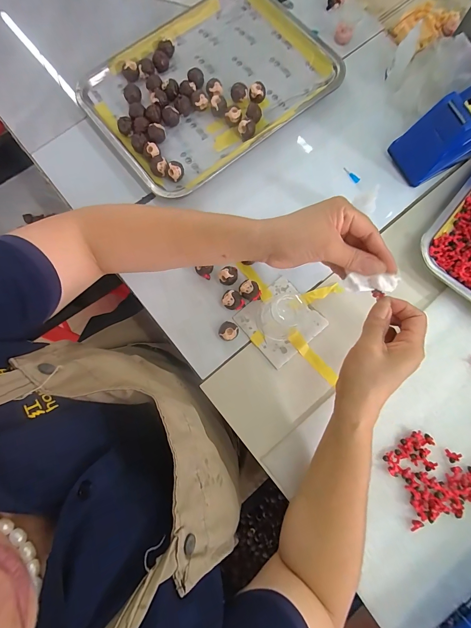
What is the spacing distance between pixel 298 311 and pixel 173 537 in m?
0.276

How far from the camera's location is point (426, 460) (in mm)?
343

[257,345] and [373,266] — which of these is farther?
[257,345]

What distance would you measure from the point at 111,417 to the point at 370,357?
0.236 m

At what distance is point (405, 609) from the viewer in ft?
1.050

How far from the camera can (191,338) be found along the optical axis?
0.385 m

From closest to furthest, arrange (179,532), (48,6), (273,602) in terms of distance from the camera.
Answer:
1. (179,532)
2. (273,602)
3. (48,6)

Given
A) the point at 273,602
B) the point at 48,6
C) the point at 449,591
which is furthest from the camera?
the point at 48,6

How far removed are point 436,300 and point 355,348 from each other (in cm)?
19.7

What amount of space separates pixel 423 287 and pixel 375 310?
161 millimetres

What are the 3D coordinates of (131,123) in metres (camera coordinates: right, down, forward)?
(-0.153, -0.280, 0.428)

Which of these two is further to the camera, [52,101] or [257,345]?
[52,101]

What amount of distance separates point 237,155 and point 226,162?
2.0 centimetres

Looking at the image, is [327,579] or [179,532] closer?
[179,532]

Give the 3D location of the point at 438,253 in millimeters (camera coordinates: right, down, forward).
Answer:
(272, -80, 389)

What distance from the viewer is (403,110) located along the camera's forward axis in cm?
43.9

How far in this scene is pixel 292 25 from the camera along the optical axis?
1.596 feet

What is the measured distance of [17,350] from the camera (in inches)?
9.18

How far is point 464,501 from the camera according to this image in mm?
334

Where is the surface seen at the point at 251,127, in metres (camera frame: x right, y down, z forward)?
(0.023, -0.271, 0.422)

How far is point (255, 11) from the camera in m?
0.493

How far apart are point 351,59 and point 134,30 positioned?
14.98 inches

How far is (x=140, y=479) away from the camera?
23.7 cm
